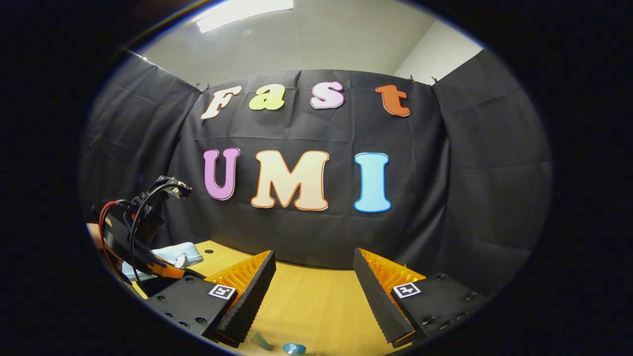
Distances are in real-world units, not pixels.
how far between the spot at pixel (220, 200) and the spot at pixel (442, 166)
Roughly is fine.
123 cm
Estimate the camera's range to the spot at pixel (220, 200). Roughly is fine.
75 cm
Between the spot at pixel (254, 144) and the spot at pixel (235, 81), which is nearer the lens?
The spot at pixel (254, 144)
